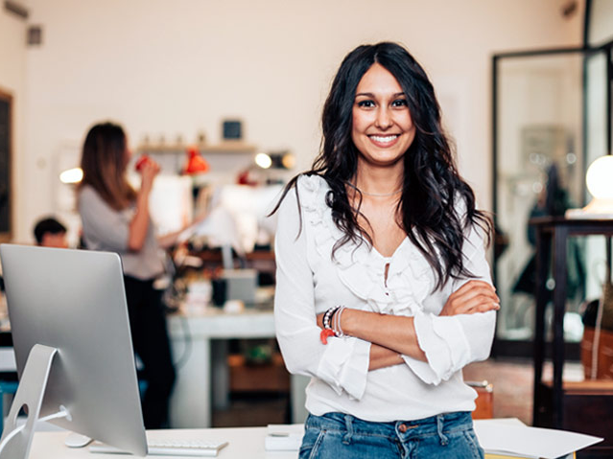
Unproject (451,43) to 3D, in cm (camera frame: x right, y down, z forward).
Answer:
(141, -181, 678)

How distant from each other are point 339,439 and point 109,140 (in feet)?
6.80

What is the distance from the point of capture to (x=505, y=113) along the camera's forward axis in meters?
6.18

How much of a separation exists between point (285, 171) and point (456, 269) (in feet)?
18.2

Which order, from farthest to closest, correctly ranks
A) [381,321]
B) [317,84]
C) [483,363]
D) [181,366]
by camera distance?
[317,84], [483,363], [181,366], [381,321]

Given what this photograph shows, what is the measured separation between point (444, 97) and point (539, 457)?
555 cm

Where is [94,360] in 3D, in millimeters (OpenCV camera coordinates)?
(-401, 248, 1314)

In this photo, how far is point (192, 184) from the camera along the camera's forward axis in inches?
261

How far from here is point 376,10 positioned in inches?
272

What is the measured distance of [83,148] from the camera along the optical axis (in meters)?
3.05

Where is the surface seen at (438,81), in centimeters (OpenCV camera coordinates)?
(128, -143, 673)

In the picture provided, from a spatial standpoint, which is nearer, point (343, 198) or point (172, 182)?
point (343, 198)

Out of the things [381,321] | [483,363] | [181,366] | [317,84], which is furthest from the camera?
[317,84]

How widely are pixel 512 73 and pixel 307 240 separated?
520 centimetres

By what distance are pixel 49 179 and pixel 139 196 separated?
4360 millimetres

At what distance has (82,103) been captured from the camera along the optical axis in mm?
7040

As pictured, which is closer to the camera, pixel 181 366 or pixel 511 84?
pixel 181 366

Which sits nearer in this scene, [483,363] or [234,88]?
[483,363]

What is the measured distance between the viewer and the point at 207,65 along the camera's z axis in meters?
7.01

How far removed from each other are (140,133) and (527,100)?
3.72 m

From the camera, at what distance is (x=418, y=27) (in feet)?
22.4

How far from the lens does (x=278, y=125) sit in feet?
22.9

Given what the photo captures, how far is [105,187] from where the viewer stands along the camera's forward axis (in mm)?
3011
